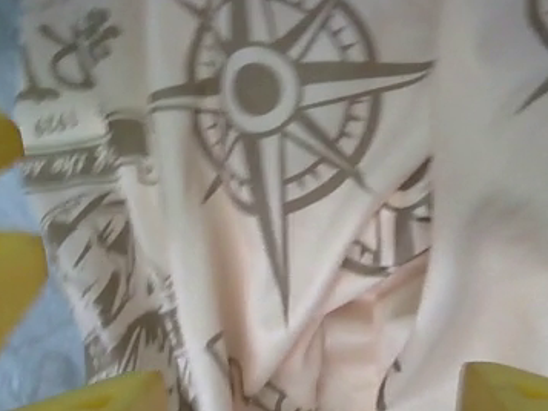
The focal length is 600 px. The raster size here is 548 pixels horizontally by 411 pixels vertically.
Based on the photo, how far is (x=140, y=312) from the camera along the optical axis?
0.239m

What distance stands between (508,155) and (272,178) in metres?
0.065

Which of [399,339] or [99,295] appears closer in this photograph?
[399,339]

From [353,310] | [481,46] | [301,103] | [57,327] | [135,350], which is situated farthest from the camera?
[57,327]

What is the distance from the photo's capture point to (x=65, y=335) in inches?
10.65

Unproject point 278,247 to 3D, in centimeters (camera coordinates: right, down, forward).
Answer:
(0.1, 1.2, 17.4)

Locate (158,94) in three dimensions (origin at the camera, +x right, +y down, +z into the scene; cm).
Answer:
(-3.6, -3.5, 18.8)

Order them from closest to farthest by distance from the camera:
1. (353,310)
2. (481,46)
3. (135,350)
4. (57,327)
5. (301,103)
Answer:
(481,46), (301,103), (353,310), (135,350), (57,327)

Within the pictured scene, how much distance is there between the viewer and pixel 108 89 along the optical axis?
0.235 metres

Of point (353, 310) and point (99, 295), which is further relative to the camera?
point (99, 295)

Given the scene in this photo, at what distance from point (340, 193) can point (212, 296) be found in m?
0.049

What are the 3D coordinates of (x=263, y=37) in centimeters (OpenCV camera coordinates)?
(-0.3, -4.9, 17.3)

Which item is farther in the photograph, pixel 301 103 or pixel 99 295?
pixel 99 295

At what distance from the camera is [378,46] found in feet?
0.530

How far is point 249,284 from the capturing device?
7.01 inches

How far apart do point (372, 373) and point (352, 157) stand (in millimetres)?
78

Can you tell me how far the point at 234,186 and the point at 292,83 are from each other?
0.113 ft

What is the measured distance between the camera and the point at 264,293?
177 mm

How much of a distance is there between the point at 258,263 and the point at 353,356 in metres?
0.054

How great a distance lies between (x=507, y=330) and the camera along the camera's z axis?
0.151 metres

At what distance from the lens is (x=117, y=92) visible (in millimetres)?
232

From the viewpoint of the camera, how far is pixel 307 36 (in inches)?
6.63
